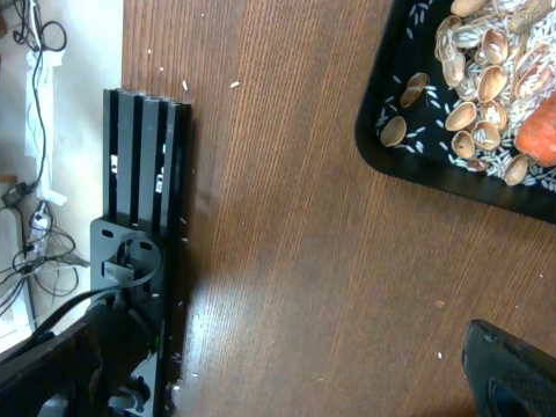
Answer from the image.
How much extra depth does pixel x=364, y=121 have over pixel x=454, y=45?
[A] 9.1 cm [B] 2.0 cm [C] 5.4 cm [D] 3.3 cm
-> D
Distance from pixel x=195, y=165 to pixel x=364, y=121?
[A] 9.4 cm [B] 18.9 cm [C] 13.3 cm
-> C
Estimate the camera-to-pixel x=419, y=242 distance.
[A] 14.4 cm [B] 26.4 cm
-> B
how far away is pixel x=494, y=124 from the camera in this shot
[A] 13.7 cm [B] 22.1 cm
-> B
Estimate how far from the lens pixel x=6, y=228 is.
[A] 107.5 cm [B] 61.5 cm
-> A
